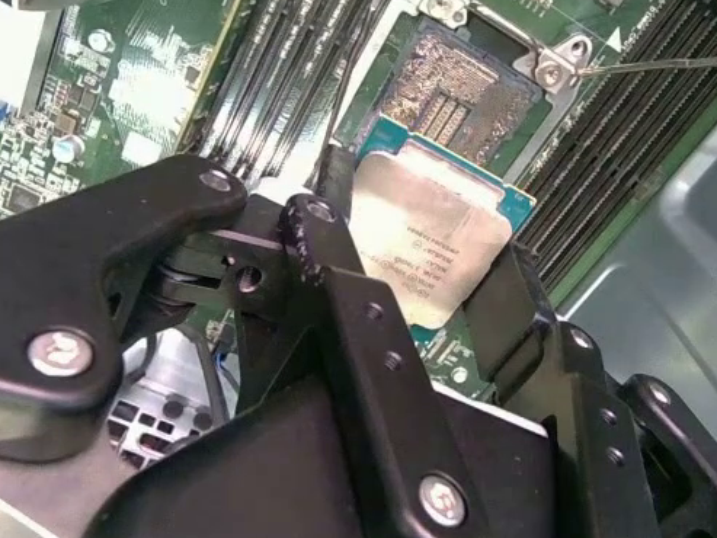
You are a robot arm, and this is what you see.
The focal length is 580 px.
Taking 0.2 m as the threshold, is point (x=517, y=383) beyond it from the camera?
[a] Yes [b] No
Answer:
b
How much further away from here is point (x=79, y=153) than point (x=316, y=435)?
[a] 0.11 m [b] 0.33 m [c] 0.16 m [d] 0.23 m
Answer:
c
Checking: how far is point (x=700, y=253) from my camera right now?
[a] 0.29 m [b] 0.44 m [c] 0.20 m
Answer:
c
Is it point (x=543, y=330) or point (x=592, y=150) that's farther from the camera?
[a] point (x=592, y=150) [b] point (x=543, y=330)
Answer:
a
